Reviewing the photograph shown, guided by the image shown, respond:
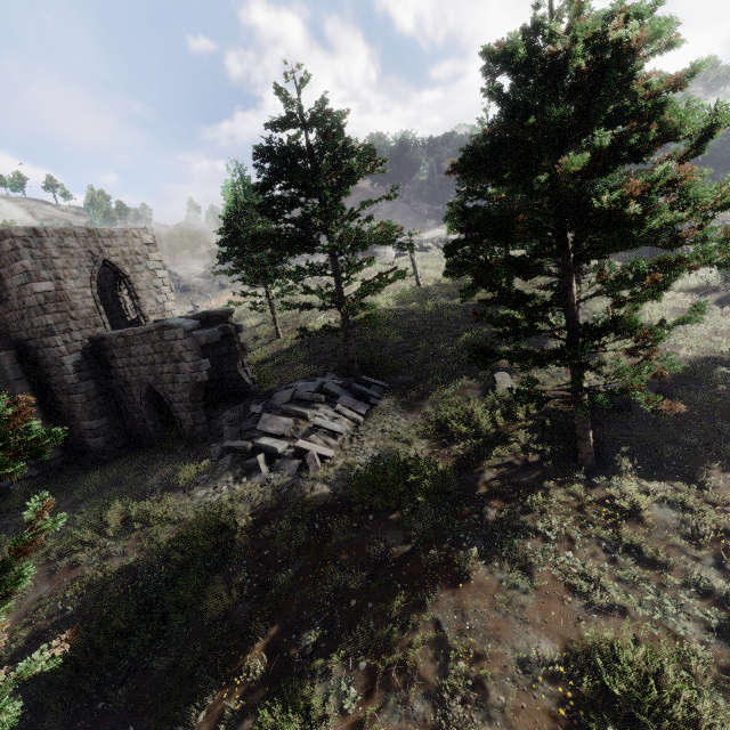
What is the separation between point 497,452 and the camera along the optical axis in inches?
382

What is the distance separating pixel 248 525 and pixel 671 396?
1298 centimetres

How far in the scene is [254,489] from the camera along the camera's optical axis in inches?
436

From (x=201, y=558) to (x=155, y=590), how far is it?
3.69 ft

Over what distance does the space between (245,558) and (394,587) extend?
151 inches

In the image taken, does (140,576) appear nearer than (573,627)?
No

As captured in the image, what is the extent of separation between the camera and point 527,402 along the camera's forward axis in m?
8.38

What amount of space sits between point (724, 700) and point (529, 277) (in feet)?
24.3

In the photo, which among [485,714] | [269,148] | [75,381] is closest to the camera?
[485,714]

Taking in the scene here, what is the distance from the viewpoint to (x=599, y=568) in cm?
657

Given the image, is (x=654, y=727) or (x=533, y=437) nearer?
(x=654, y=727)

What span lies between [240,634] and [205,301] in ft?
157

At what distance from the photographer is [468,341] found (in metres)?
16.9

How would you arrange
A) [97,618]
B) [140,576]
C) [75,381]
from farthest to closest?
[75,381]
[140,576]
[97,618]

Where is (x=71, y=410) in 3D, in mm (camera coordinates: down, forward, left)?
(1951, 15805, 12718)

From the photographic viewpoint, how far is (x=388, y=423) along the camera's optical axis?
1235 centimetres

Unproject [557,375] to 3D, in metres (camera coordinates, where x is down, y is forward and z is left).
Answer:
(0.40, 13.38, -7.05)

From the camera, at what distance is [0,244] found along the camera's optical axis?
13953mm

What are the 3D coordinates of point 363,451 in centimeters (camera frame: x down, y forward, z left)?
(265, 1125, 5)

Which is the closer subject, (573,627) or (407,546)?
(573,627)

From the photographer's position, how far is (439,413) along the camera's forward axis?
12.3m

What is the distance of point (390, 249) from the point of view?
46.4m

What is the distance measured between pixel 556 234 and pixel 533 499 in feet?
18.7
